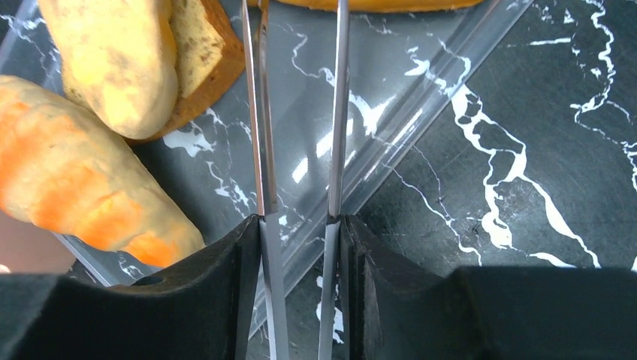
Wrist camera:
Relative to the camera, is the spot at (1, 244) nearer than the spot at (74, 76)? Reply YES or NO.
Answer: NO.
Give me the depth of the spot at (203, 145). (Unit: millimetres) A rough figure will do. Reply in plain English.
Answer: About 205 millimeters from the camera.
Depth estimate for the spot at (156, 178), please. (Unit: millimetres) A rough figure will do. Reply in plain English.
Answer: The spot at (156, 178) sits about 214 millimeters away.
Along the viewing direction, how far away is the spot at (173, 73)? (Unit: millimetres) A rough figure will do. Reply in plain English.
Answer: 161 millimeters from the camera.
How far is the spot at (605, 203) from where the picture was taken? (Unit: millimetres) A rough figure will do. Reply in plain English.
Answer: Maybe 158 millimeters.
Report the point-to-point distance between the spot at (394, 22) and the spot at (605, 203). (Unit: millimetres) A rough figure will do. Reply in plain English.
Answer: Around 139 millimeters.
